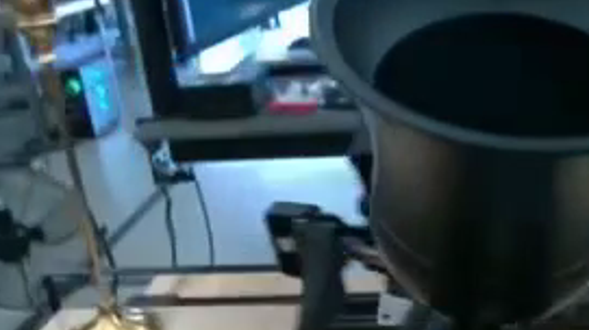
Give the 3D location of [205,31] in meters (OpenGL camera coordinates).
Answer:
(-0.121, 0.187, -1.046)

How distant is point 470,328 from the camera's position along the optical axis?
3.29 inches

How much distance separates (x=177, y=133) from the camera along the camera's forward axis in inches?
42.70

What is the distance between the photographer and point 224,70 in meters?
1.15

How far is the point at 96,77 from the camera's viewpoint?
15.781 ft

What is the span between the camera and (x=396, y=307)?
0.74 m

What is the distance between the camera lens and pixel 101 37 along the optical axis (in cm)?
505.3

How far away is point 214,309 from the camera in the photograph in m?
0.54

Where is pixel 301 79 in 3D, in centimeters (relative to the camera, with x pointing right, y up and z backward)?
(1.6, 14.4, -123.0)

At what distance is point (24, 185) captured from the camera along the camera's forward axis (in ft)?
8.31

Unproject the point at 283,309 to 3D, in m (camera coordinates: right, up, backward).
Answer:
(-0.007, -0.108, -0.522)

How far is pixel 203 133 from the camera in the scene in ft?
3.51
